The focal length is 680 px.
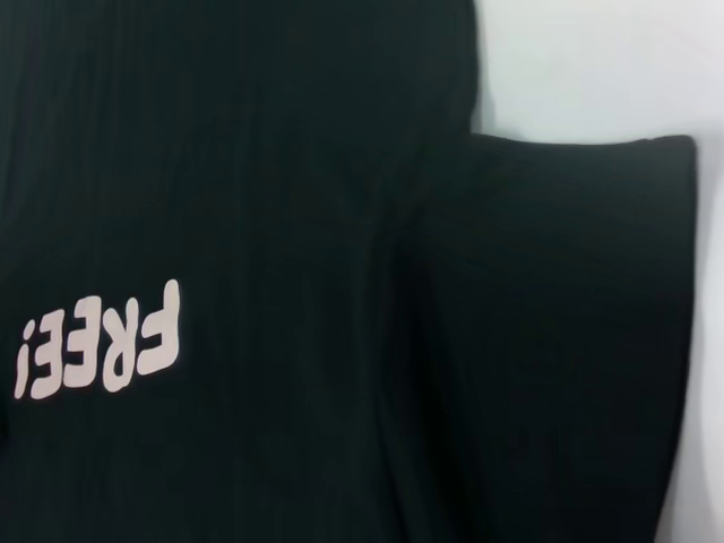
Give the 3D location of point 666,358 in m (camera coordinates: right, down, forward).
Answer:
(0.088, 0.025, 0.203)

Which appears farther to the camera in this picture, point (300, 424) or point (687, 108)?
point (300, 424)

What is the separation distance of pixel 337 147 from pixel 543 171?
104 millimetres

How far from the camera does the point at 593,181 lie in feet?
0.75

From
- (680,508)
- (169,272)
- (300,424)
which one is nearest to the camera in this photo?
(680,508)

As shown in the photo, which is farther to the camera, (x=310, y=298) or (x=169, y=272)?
(x=169, y=272)

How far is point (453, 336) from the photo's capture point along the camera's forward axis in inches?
9.79

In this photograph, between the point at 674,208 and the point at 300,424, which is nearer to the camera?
the point at 674,208

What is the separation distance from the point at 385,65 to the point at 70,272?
25.9 cm

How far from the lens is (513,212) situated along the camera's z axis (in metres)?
0.24

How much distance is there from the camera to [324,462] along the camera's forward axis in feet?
0.90

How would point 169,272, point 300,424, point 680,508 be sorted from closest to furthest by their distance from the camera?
point 680,508
point 300,424
point 169,272

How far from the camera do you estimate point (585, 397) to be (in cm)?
21.5

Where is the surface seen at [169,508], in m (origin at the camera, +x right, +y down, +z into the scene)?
(-0.096, 0.112, 0.332)

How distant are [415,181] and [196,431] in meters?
0.16

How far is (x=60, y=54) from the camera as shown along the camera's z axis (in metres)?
0.53

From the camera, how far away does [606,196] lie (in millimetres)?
225

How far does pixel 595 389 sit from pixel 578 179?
0.231ft

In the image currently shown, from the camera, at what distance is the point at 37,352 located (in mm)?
446

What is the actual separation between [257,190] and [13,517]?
0.26 metres

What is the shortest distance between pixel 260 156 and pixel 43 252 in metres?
0.21

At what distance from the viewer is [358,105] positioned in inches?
12.15

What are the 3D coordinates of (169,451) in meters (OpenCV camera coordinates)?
(-0.098, 0.088, 0.341)
